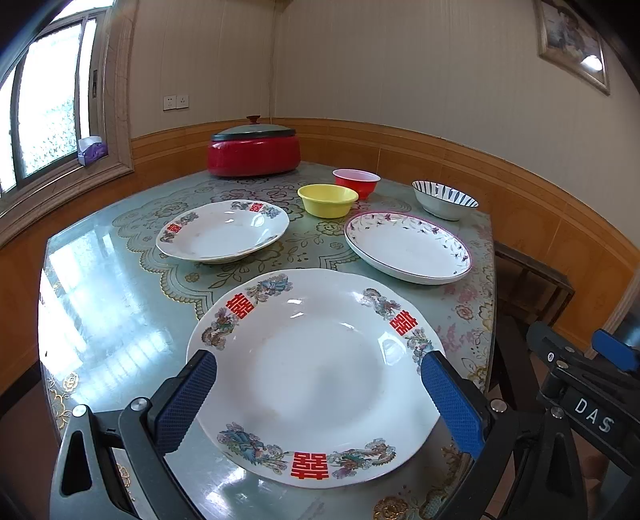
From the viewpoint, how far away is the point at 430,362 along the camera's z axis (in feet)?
0.329

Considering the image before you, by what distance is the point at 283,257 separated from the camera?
1.140 feet

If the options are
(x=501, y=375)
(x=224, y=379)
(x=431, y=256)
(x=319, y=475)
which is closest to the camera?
(x=319, y=475)

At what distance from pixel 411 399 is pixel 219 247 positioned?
32.5cm

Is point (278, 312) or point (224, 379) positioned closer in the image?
point (224, 379)

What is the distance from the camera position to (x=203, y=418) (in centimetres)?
12.7

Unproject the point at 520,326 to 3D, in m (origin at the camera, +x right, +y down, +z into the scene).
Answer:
(1.329, 0.309, 1.203)

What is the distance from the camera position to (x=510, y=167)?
92.7 cm

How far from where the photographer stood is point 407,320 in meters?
0.211

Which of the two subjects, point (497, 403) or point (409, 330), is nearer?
point (497, 403)

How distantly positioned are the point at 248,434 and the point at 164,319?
17.3 centimetres

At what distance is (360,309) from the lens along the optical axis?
0.771ft

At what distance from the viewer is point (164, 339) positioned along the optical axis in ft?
0.704

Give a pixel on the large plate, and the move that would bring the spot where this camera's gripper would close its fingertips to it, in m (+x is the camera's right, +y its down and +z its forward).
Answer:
(316, 376), offset (-0.001, 0.044, 0.060)

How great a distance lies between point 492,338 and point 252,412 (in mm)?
273

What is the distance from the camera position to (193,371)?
0.086m

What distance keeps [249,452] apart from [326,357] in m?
0.108

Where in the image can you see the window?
(40, 104)

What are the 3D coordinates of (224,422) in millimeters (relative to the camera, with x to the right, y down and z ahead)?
(-62, 93, 133)
